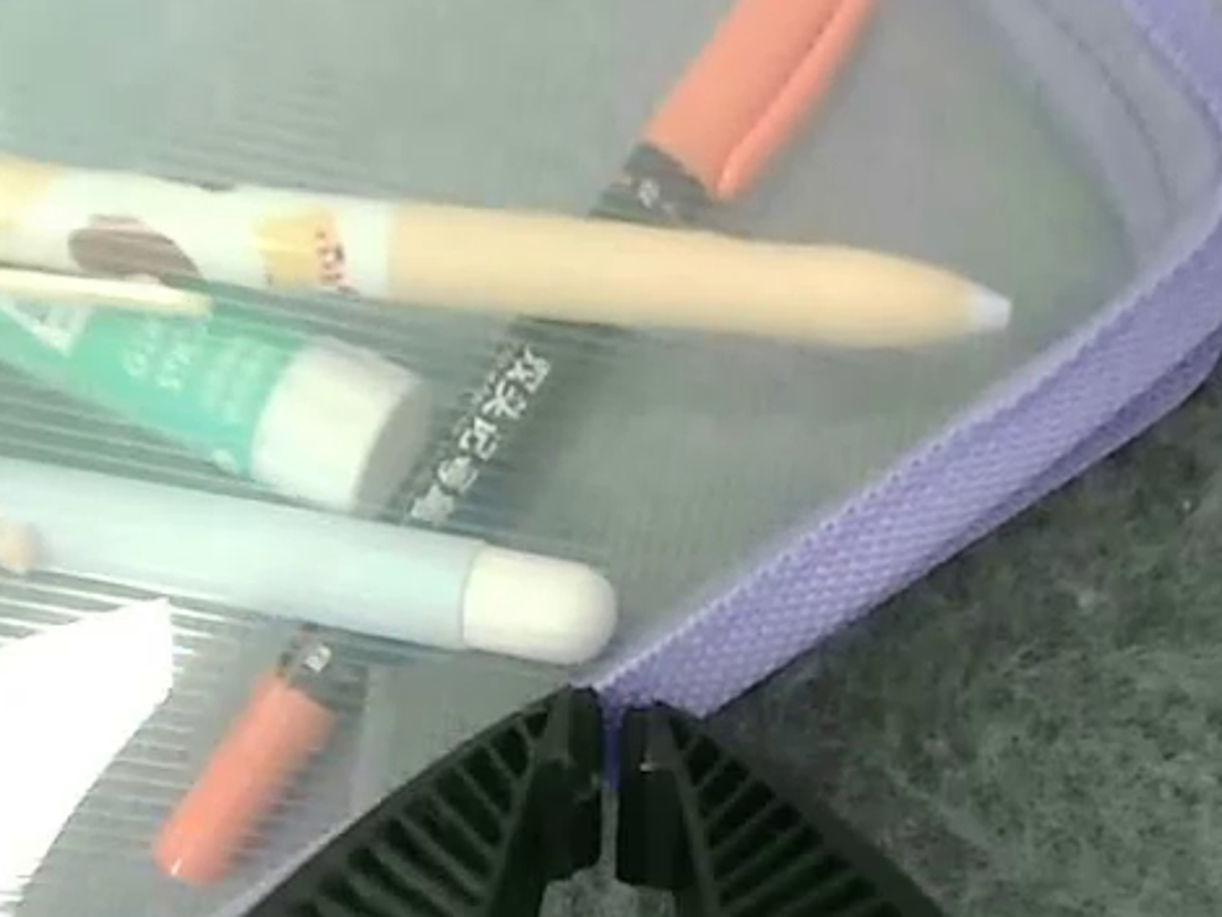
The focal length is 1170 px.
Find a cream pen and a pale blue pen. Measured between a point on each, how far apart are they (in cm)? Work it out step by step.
Cream pen: pixel (618, 267), depth ≈ 13.7 cm
Pale blue pen: pixel (256, 582), depth ≈ 13.3 cm
Gap in the image plane ≈ 5.5 cm
Depth gap = 13.7 - 13.3 = 0.4 cm
Straight-line distance = sqrt(gap in the image plane^2 + depth gap^2) = sqrt(5.5^2 + 0.4^2) = 5.5 cm
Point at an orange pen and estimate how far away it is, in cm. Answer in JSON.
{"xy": [764, 63], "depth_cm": 14.2}
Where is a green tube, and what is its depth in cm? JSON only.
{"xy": [175, 386], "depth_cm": 13.4}
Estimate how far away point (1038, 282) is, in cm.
13.7
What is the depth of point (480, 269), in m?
0.136
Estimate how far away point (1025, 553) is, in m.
0.141
